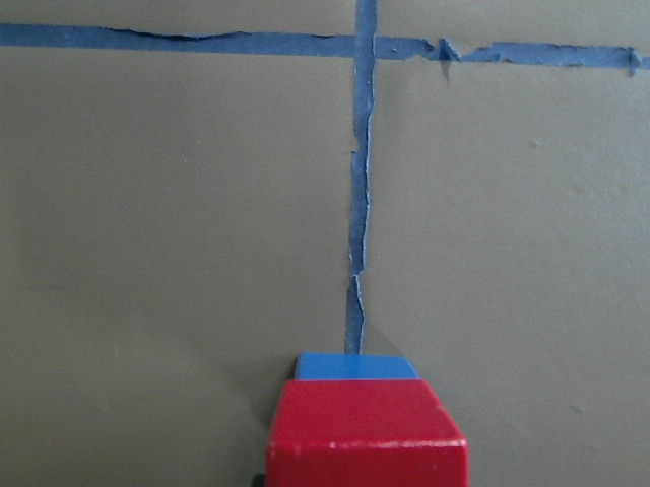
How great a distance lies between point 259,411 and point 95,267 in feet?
0.331

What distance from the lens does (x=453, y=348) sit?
8.77 inches

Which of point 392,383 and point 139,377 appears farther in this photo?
point 139,377

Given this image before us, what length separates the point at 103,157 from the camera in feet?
0.707

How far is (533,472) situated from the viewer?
226 millimetres

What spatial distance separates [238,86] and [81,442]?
0.181 metres

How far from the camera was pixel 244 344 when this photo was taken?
22.0 centimetres

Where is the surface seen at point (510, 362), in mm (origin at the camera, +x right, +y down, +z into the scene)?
(88, 55, 224)

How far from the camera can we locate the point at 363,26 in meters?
0.216

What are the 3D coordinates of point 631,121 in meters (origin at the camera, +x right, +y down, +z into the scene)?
(0.144, -0.059, 0.221)

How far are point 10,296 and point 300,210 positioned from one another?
0.456ft

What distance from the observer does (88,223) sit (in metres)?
0.216

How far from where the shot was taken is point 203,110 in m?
0.216

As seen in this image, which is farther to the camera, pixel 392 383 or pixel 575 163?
pixel 575 163

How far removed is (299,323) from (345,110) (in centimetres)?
10.1

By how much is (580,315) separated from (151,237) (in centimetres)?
20.4

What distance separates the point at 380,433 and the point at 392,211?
11.2 centimetres

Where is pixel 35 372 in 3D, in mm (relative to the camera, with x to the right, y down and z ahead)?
(-135, 59, 218)

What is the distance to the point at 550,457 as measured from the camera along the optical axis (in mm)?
226

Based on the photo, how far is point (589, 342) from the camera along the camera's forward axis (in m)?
0.224
